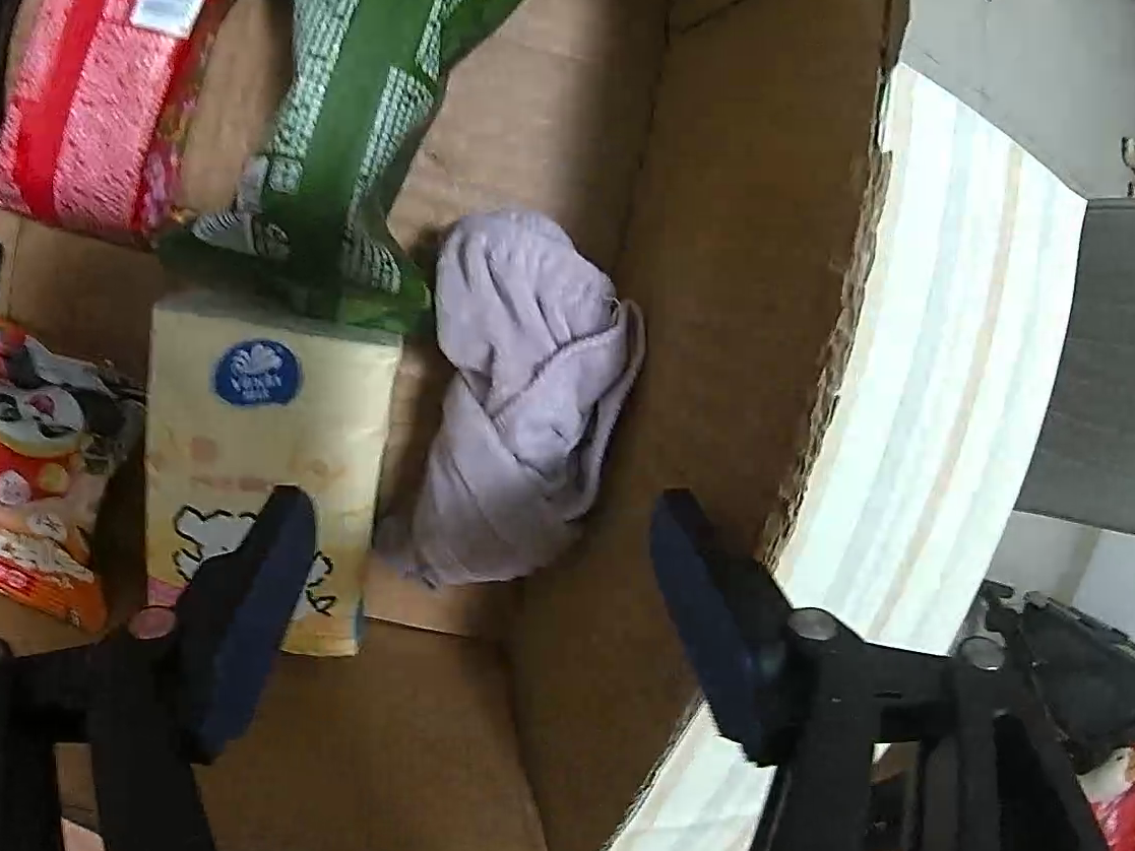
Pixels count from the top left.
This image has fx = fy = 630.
1. Does the lilac cloth at (525, 398) come in wider than 9 centimetres?
A. No B. Yes
A
2. Which direction, right or left, gets the yellow tissue pack over to the orange panda packet?
A. left B. right
A
3. In the picture, would the orange panda packet be moved right or left to get to the lilac cloth at (525, 398)?
A. right B. left
A
